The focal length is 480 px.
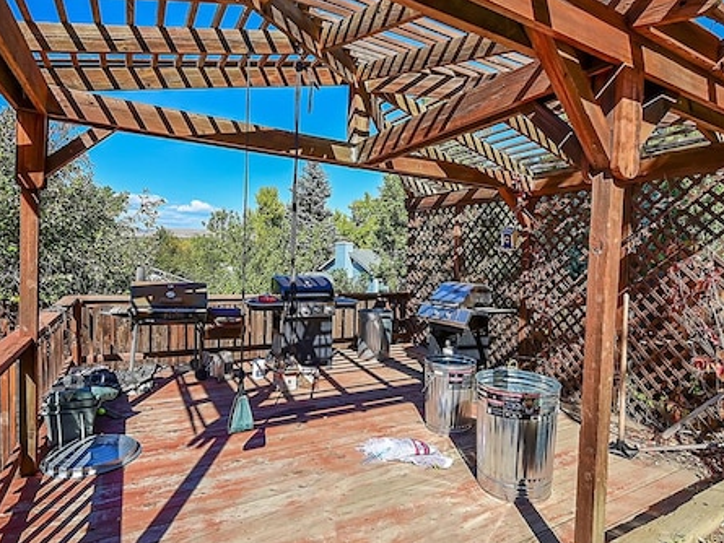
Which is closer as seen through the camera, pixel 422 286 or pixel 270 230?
pixel 422 286

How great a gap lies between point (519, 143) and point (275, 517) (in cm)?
468

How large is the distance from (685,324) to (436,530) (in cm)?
277

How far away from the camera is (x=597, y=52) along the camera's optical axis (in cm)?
191

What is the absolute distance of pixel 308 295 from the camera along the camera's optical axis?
5485 millimetres

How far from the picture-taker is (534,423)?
2754 mm

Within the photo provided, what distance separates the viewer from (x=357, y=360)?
636 cm

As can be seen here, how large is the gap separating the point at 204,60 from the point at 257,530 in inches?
135

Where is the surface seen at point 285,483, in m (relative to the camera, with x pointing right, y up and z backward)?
(-0.47, -1.31, -2.98)

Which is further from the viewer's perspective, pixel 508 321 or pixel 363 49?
pixel 508 321

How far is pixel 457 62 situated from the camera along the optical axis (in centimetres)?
293

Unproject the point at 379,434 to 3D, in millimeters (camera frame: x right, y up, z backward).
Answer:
(146, -1298, -3803)

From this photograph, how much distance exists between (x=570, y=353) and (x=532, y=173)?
208 centimetres

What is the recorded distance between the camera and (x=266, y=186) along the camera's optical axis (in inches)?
1048

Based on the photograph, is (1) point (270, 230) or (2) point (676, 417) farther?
(1) point (270, 230)

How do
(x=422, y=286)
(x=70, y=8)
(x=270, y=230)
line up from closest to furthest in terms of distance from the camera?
1. (x=70, y=8)
2. (x=422, y=286)
3. (x=270, y=230)

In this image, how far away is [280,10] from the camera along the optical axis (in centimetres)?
272

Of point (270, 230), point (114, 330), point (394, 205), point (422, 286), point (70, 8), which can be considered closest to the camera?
point (70, 8)

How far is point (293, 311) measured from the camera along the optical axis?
5468 mm

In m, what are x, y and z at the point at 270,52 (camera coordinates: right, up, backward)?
(-0.68, 1.64, -3.56)

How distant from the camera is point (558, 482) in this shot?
3.12 m

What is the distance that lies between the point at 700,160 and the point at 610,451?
232 centimetres

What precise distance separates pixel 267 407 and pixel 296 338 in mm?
1469
